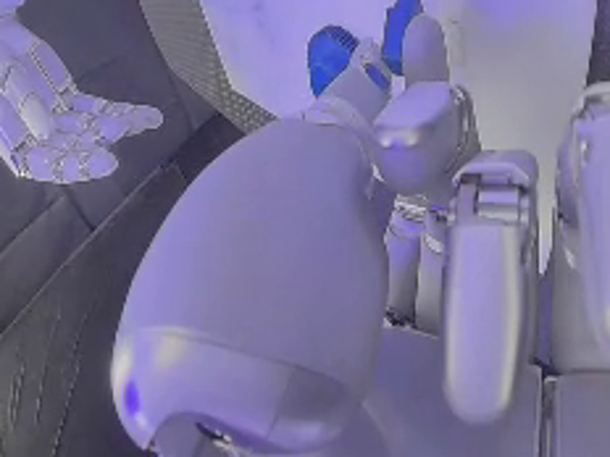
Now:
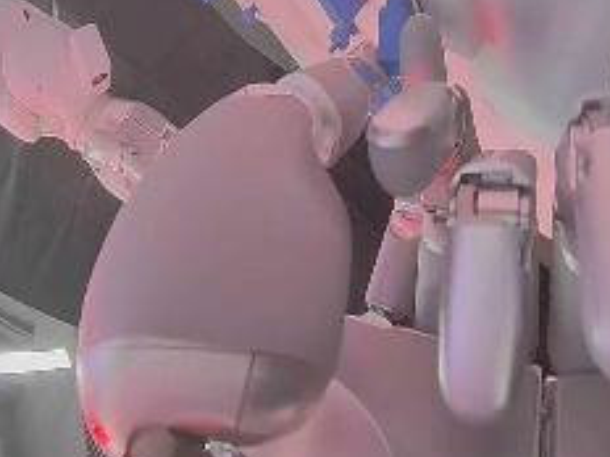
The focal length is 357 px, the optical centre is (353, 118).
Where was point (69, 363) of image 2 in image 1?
out of view
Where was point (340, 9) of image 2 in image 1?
out of view
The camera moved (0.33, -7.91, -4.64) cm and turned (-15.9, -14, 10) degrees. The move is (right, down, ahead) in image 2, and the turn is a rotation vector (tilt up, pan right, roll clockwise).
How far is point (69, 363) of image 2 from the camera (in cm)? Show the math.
In image 1: out of view, so can't triangulate
Depth by eye ~ 149.0 cm
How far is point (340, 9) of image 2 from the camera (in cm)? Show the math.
In image 1: out of view, so can't triangulate
Depth by eye ~ 15.9 cm
